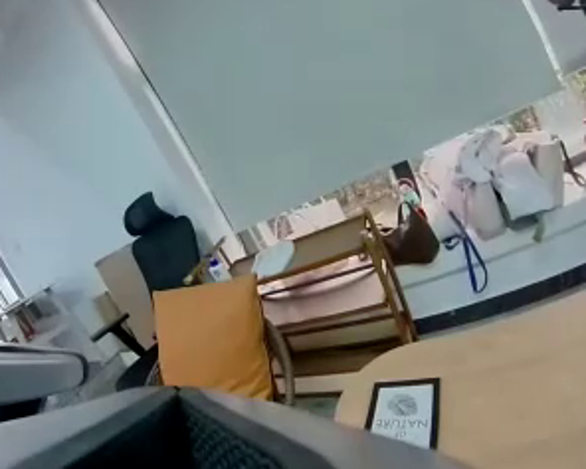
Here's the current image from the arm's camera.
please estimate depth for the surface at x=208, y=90 1.40 m
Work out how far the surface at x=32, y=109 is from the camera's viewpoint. 1.38 m
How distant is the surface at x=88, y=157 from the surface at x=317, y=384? 1.72 m
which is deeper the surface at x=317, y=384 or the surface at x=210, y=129 the surface at x=210, y=129
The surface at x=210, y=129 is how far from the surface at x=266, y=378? 1.22 m
